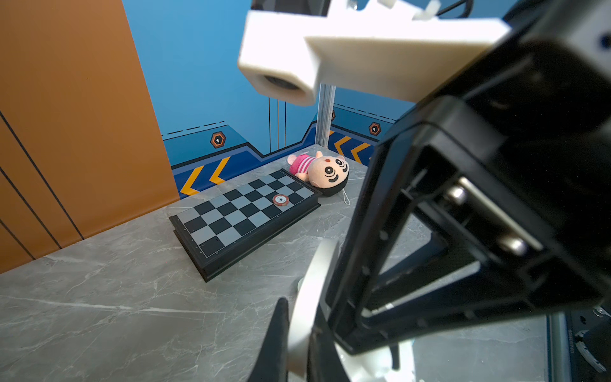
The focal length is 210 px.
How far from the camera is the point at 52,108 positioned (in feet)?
1.18

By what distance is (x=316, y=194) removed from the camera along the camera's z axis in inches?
21.49

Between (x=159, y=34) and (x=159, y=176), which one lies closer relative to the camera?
(x=159, y=34)

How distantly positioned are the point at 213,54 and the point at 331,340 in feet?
1.95

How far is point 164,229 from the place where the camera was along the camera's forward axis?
0.47 meters

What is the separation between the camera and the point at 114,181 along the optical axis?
46.5 centimetres

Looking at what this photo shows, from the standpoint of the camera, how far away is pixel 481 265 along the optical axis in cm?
7.7

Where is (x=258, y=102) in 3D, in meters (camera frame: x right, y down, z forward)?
(-0.121, -0.240, 0.653)

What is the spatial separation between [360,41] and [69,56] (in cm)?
50.7

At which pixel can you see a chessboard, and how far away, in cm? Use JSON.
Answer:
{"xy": [244, 215], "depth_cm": 46.8}

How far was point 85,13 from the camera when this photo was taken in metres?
0.34

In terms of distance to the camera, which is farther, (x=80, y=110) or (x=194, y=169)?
(x=194, y=169)

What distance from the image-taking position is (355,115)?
2.638 feet

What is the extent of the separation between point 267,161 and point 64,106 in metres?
0.51

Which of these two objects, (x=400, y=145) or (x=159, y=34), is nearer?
(x=400, y=145)

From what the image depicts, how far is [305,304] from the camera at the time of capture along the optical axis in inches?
3.21

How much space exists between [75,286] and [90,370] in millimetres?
152

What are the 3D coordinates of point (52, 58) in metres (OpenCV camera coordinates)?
(-0.389, -0.192, 0.339)
